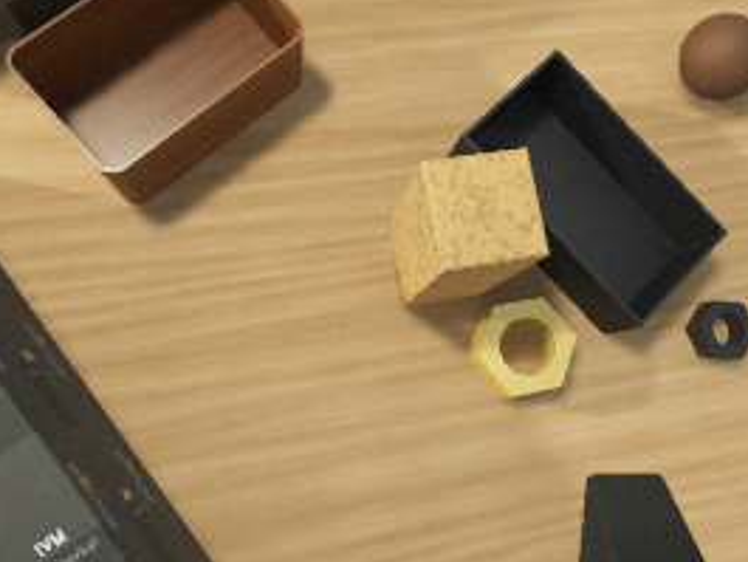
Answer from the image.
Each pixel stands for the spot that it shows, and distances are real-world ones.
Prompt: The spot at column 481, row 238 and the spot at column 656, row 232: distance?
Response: 0.15 metres

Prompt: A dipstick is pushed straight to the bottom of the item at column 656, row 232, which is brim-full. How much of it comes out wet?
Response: 0.04 metres

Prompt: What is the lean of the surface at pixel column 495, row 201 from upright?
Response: 90°

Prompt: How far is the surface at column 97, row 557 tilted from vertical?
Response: 90°

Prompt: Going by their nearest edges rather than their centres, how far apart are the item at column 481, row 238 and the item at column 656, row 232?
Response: 0.01 metres

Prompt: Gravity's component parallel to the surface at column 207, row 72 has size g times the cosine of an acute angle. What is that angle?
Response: 90°

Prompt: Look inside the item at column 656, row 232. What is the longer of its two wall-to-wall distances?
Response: 0.10 metres

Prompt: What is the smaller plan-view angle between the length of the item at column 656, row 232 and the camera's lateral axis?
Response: 46°

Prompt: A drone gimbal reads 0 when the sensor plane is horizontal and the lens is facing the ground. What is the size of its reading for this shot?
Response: 11°

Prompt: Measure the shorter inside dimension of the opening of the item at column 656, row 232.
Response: 0.06 metres

